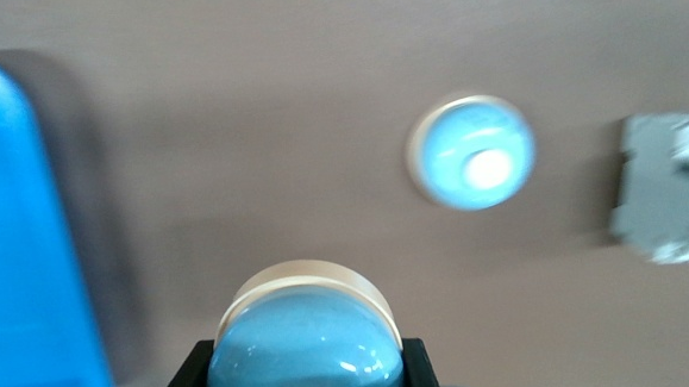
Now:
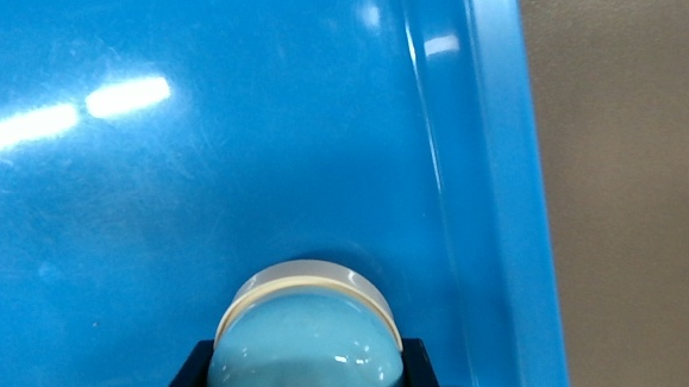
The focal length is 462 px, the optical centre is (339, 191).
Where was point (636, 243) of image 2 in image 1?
[174, 299]
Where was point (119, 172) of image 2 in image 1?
out of view
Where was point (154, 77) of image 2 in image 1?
out of view
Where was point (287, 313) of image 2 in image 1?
moved
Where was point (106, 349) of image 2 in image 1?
out of view
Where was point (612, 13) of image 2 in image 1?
[147, 186]
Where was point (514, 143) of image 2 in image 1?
[58, 260]
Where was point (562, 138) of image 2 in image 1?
[128, 244]
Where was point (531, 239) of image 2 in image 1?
[73, 303]
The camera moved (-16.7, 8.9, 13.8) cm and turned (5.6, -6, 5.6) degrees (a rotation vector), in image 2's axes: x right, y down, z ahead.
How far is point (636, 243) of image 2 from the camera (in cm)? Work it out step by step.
Match in image 1: (174, 299)
Lens distortion: small
Without the rotation = (174, 299) rotated by (-5.6, 6, -5.6) degrees = (236, 357)
Disparity in x = 236 − 636 = -400 px
Pixels from centre = 236 − 339 = -103 px
Depth = (focal length × move right − pixels from centre × move ahead) ÷ disparity = (462 × (-16.7) − (-103) × 13.8) ÷ (-400) = (-7715.4 − (-1421.4)) ÷ (-400) = -6294 ÷ (-400) = 15.7 cm
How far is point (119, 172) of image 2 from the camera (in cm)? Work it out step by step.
Match in image 1: out of view, so can't triangulate
Depth ≈ 15.7 cm
